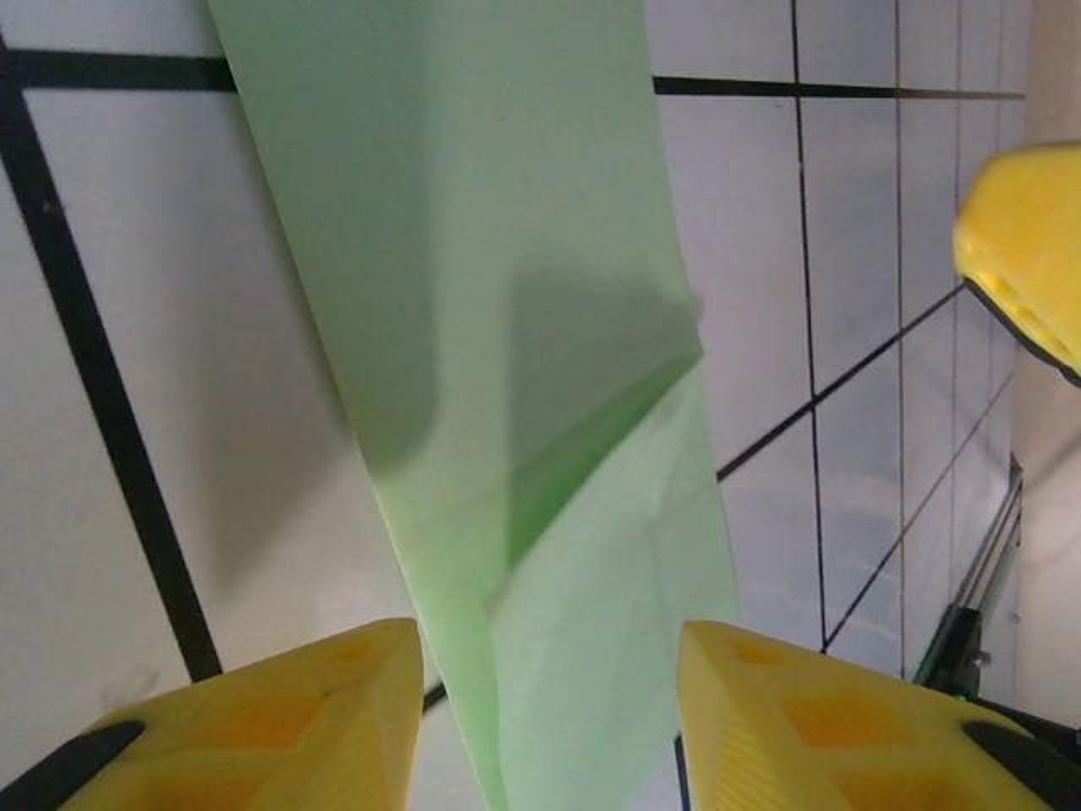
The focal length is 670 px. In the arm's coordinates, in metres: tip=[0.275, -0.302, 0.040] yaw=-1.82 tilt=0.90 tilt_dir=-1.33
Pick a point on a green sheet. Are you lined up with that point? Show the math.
Green sheet: at (463, 156)
Where the gripper would land if lowered straight down: (420, 602)
Error right in the picture ≈ 0.009 m
Error up in the picture ≈ 0.075 m
Picture right, in the arm's axes = (cos(yaw), sin(yaw)) = (cos(-1.82), sin(-1.82)) = (-0.247, -0.969)
Picture up, in the arm's axes = (-sin(yaw), cos(yaw)) = (0.969, -0.247)
Move = error right × picture right + error up × picture up = 0.009 × (-0.247, -0.969) + 0.075 × (0.969, -0.247) = (0.070, -0.027) m
Target = tip + move = (0.275, -0.302) + (0.070, -0.027) = (0.345, -0.329) m
Distance to move = √(0.070² + (-0.027)²) = 0.075 m
Lined up (within 0.02 m)? 0.075 ≥ 0.02, so no
